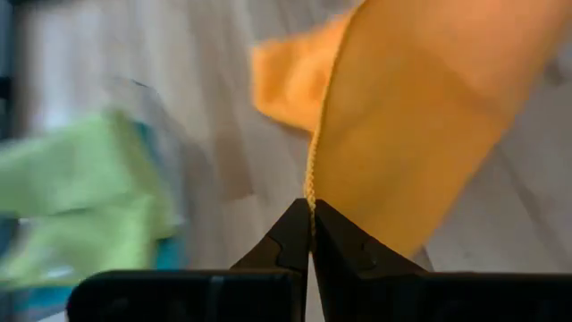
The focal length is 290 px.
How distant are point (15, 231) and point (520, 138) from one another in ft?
1.745

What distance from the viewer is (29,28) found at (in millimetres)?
431

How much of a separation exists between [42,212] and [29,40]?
0.314 m

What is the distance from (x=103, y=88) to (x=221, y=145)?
0.190m

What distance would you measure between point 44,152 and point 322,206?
0.866 ft

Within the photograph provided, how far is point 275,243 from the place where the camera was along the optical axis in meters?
0.069

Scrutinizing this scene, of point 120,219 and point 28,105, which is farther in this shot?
point 28,105

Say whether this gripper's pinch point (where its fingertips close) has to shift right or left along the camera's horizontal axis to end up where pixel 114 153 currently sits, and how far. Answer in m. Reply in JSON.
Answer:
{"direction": "left", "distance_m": 0.152}

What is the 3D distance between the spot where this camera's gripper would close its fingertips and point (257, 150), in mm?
203

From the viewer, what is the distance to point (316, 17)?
34.3cm

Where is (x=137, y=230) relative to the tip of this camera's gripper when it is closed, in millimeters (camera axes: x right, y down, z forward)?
(-138, 37, 134)

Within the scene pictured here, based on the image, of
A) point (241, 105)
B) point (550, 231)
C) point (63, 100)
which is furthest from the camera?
point (63, 100)

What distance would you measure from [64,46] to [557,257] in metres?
0.611

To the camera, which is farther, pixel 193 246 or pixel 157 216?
pixel 193 246

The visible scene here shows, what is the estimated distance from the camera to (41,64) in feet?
1.321

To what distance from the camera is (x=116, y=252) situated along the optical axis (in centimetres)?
25.1

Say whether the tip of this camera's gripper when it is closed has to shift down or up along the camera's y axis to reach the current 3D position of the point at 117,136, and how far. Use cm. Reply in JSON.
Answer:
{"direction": "up", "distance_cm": 4.1}

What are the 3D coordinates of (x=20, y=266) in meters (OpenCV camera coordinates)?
(-0.231, 0.089, 0.248)

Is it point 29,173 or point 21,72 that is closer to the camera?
point 29,173

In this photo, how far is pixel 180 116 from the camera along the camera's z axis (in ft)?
1.103

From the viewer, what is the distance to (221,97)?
1.095 feet

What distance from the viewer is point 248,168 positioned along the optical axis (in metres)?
0.302

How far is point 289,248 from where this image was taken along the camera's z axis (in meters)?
0.067

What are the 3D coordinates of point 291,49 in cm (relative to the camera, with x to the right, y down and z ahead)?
(0.4, -11.7, 29.7)

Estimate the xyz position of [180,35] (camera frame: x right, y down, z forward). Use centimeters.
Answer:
(-14.0, -16.6, 37.3)

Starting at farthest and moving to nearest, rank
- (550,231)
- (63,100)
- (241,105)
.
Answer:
(63,100)
(241,105)
(550,231)

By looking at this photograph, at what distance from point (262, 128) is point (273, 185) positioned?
0.213 feet
